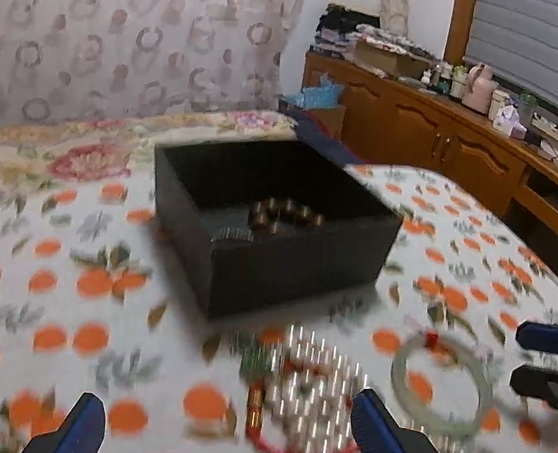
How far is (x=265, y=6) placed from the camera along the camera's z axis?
1.899 metres

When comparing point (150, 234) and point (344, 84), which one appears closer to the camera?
point (150, 234)

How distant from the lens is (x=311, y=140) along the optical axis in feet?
4.375

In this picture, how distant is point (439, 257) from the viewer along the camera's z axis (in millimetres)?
313

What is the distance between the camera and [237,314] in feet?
0.688

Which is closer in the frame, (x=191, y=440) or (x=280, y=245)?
(x=191, y=440)

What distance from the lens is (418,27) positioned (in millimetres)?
1890

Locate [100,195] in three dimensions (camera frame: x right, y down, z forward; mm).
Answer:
(-154, -33, 296)

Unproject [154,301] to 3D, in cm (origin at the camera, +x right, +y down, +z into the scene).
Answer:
(-7.4, 4.3, 20.7)

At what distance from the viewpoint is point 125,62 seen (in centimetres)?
176.0

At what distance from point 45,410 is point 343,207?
239mm

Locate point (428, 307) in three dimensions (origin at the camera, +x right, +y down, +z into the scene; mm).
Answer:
(111, 55, 251)

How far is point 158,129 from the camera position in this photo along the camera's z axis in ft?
4.046

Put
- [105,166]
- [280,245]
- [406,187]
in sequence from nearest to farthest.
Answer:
[280,245] < [406,187] < [105,166]

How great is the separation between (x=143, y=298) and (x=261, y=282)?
72mm

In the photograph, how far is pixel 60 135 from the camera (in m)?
1.122

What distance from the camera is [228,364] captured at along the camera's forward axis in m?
0.180

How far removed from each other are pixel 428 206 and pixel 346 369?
0.901 ft

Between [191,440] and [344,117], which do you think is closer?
[191,440]

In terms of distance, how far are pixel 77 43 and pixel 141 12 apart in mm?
371

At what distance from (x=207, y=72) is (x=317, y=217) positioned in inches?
78.12

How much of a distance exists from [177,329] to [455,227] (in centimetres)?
31.6

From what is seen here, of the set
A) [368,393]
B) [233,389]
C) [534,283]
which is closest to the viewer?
[368,393]
